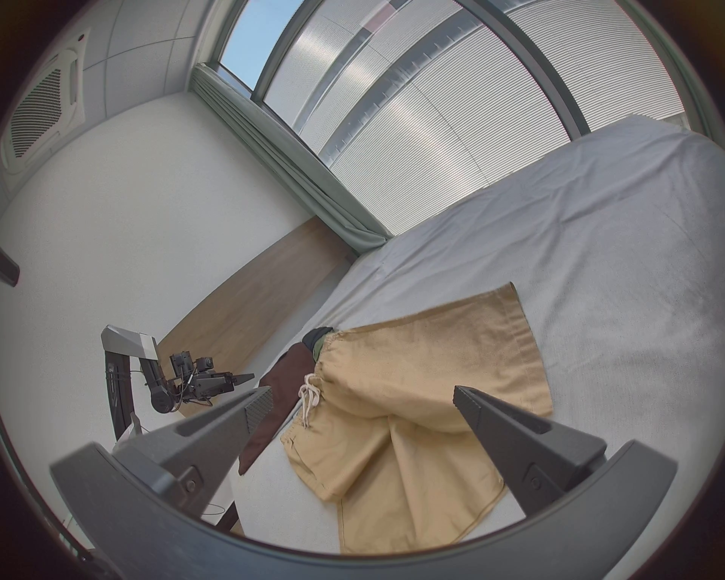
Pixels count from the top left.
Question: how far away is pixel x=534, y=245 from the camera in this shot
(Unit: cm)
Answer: 30.2 centimeters

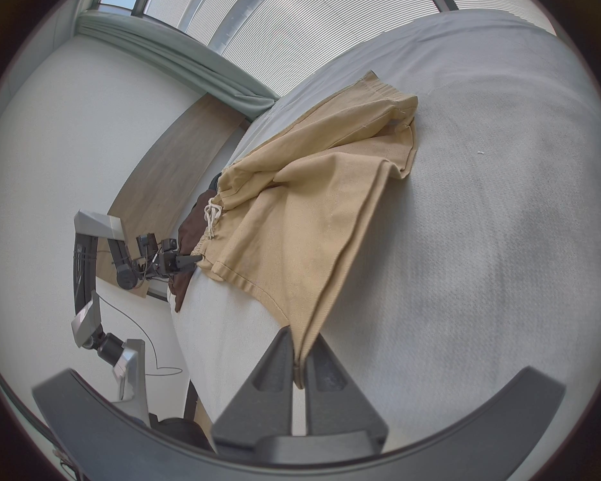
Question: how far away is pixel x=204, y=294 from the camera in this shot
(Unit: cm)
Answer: 30.3 centimeters

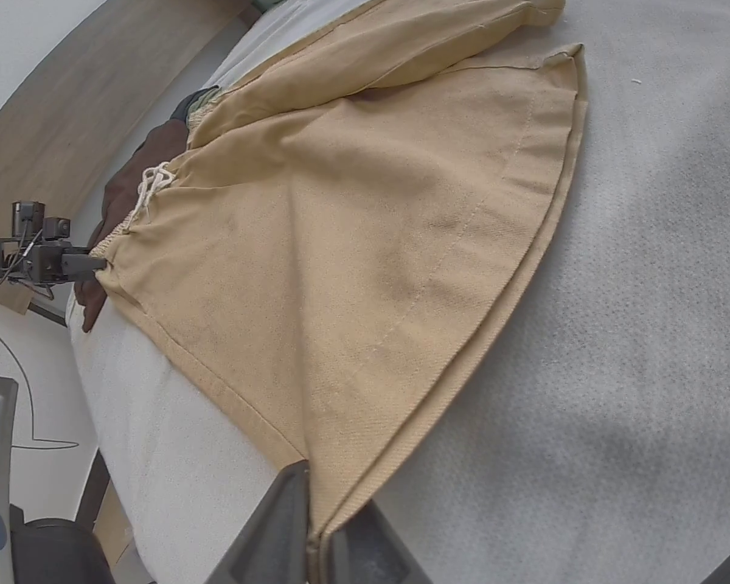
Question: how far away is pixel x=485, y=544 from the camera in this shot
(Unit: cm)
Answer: 7.3 centimeters

